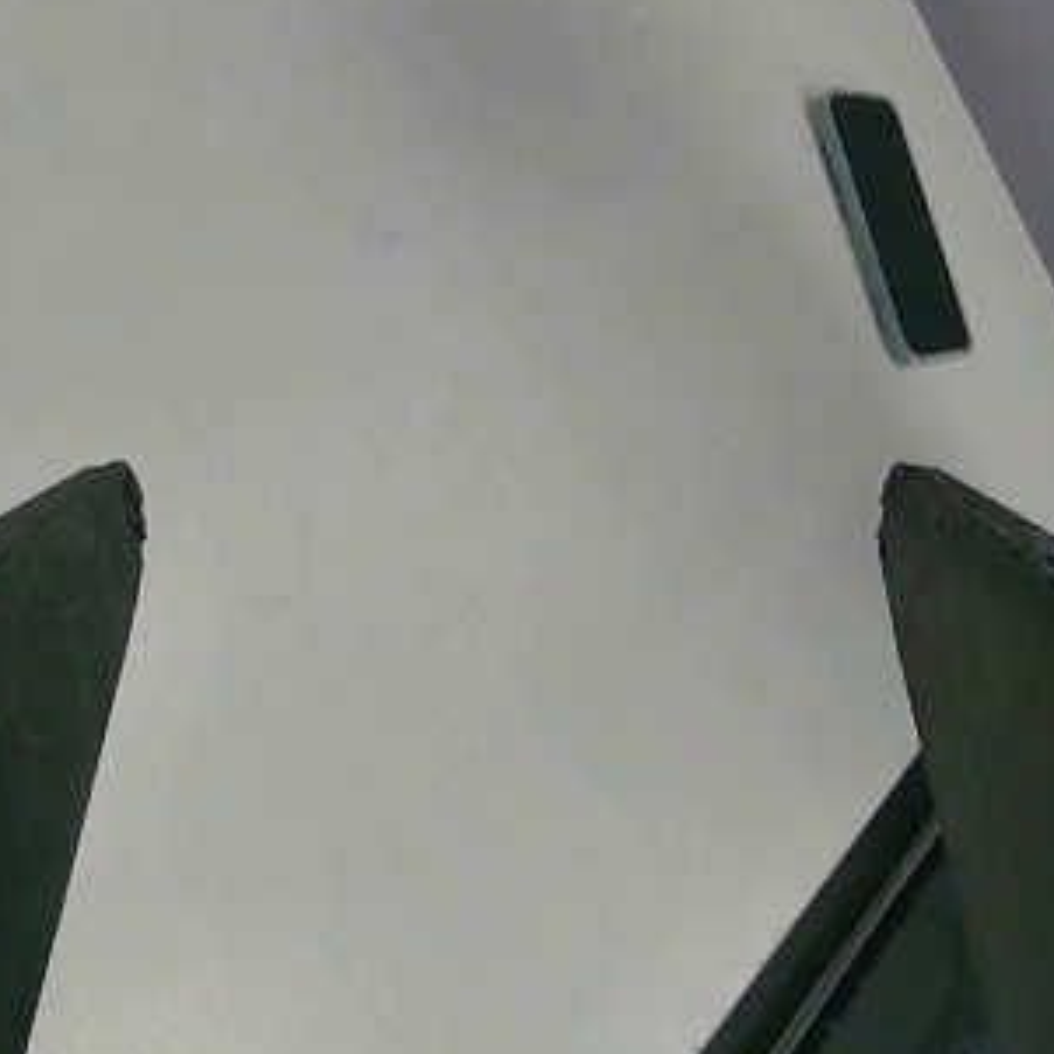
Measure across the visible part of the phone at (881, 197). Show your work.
True size ≈ 14.7 cm
Endpoints: (848, 96), (934, 360)
Size in the image = sqrt((934 - 848)^2 + (360 - 96)^2) = 278 px
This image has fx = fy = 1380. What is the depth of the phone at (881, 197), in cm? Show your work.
Distance = focal length * true size / size in the image = 1380 * 14.7 / 278 = 73.0 cm
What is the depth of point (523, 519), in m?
0.495
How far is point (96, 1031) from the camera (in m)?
0.343
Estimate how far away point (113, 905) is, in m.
0.356
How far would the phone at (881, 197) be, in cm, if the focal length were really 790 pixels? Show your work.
Distance = focal length * true size / size in the image = 790 * 14.7 / 278 = 41.8 cm
